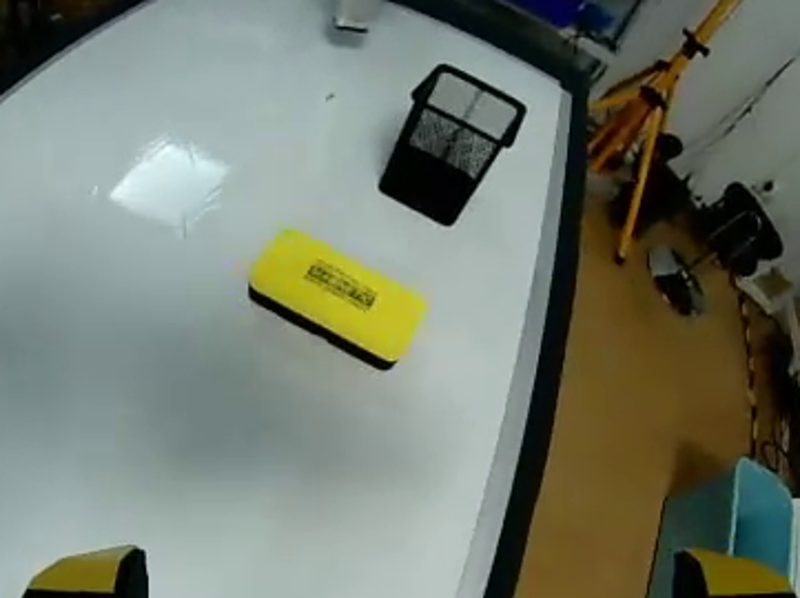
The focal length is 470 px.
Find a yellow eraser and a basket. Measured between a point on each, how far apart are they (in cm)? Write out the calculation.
Yellow eraser: at (366, 313), depth ~ 28.6 cm
Basket: at (459, 125), depth ~ 29.2 cm
Gap across the image ~ 14.6 cm
Depth gap = 29.2 - 28.6 = 0.6 cm
Total distance = sqrt(gap across the image**2 + depth gap**2) = sqrt(14.6**2 + 0.6**2) = 14.6 cm
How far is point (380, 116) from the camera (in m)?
0.418
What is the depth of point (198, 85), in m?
0.364
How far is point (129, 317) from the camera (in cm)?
25.9
